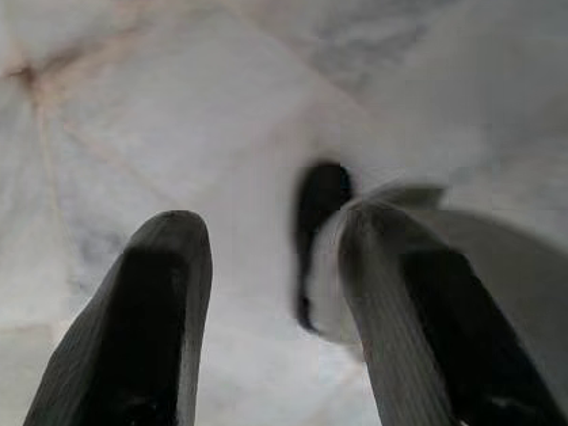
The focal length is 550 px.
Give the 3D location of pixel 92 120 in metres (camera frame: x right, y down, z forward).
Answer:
(-0.236, -0.114, 0.656)

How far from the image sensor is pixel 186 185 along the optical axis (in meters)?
0.662

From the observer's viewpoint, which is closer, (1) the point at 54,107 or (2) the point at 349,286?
(2) the point at 349,286

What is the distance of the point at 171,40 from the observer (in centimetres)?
64.6

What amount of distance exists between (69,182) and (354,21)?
15.63 inches

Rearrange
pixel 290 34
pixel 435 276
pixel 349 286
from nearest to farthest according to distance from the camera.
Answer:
1. pixel 435 276
2. pixel 349 286
3. pixel 290 34

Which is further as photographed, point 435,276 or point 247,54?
point 247,54

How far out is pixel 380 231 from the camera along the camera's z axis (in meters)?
0.088

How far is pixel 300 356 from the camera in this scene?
68.0 centimetres

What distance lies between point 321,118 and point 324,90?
3.4 centimetres

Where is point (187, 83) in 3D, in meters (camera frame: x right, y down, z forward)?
(-0.117, -0.156, 0.651)

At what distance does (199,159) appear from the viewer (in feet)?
2.163

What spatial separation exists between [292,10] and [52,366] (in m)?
0.633

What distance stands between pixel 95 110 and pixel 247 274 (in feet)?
0.901

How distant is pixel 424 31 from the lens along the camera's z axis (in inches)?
25.42

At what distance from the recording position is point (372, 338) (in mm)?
90

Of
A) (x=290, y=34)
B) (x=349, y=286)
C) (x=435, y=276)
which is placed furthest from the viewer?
(x=290, y=34)

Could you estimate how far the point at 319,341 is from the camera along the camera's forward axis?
678mm

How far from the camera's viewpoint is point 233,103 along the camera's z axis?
65.4 centimetres

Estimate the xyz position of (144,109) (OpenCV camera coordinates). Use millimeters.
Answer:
(-170, -126, 654)

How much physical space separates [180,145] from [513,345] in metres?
0.619

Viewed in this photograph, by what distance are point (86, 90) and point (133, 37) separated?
0.087m
